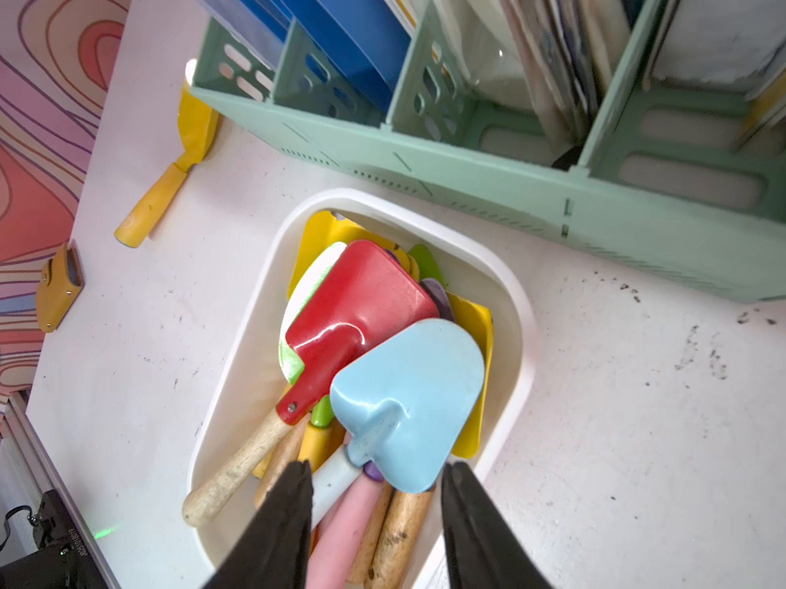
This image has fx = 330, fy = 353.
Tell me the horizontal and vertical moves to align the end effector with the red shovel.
left 1.0 centimeters, then up 0.1 centimeters
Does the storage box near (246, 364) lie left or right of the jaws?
left
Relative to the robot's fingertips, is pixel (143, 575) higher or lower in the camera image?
lower
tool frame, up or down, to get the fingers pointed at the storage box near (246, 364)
down
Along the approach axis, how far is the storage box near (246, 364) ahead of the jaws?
around 12.2 centimeters
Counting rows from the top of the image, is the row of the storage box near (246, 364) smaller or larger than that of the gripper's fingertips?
smaller
